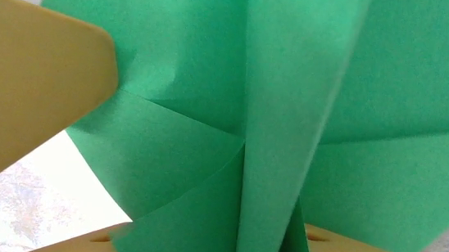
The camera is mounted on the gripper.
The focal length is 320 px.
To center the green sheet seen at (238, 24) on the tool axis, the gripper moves 1 cm to the right and 6 cm up.
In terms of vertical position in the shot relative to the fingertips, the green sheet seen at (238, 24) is further up.
